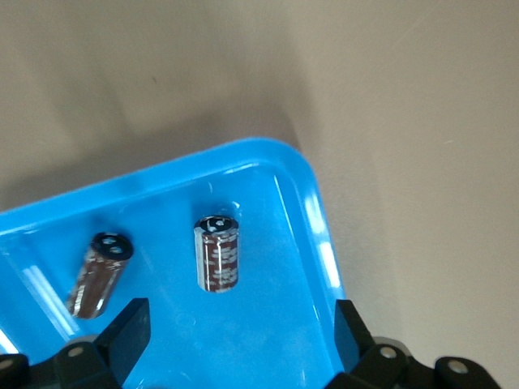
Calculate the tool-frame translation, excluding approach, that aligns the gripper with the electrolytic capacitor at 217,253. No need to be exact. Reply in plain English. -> Depth aside, aligning with the electrolytic capacitor at 217,253 needs a move of 2 cm left and 2 cm up.
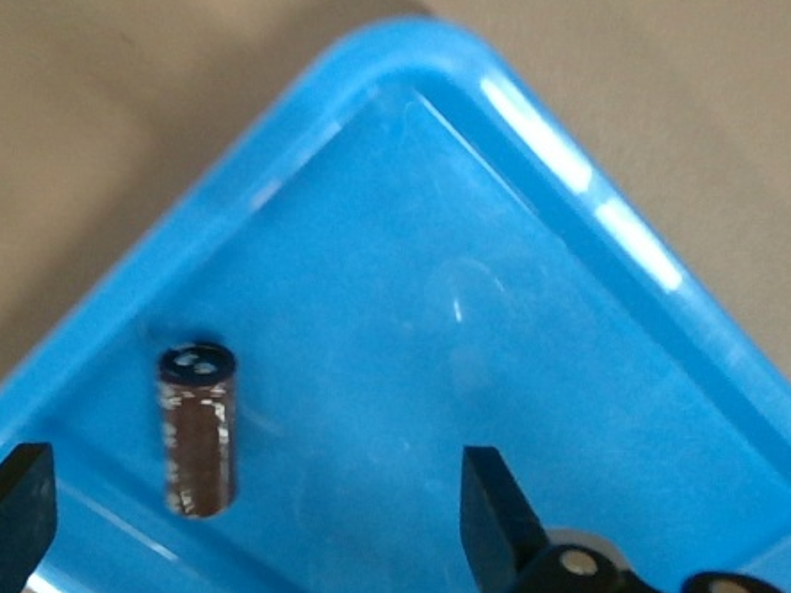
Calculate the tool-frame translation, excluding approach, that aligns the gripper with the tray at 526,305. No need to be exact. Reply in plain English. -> Depth aside, aligning with the tray at 526,305 needs a move of 9 cm right and 2 cm up.
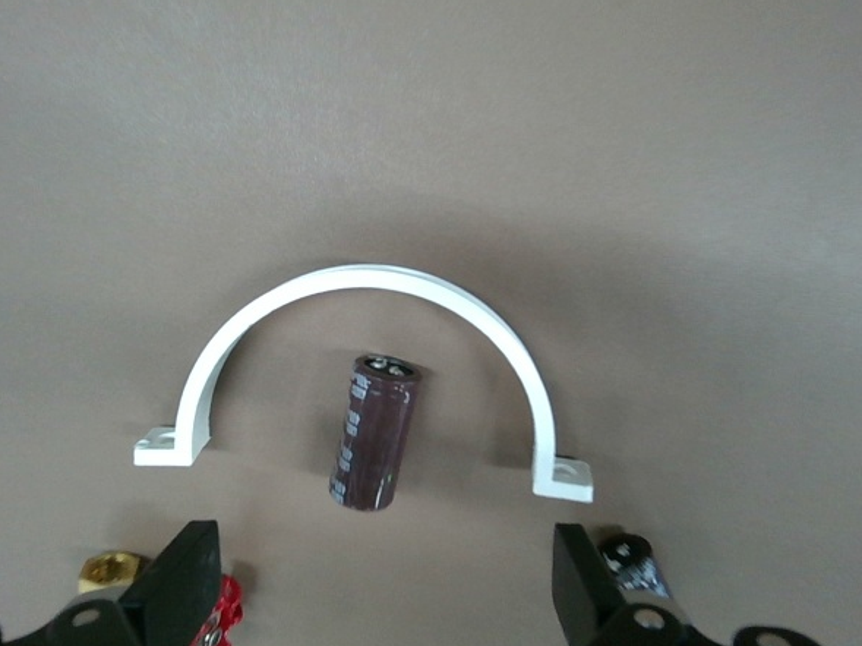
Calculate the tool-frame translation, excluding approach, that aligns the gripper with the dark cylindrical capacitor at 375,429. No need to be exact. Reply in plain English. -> Depth aside, aligning with the dark cylindrical capacitor at 375,429 needs a move of 1 cm left and 2 cm up.
